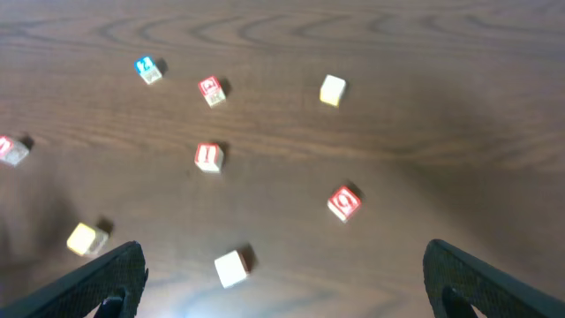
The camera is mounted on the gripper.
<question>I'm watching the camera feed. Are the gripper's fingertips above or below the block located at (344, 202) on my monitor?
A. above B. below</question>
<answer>B. below</answer>
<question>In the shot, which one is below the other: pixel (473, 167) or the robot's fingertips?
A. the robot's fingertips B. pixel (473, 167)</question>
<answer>A. the robot's fingertips</answer>
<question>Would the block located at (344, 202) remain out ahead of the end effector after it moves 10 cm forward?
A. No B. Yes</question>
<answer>B. Yes</answer>
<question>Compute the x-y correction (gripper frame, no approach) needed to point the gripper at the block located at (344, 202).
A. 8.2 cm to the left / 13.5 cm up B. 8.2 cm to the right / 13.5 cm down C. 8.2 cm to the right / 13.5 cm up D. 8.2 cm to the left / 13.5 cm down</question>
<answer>B. 8.2 cm to the right / 13.5 cm down</answer>
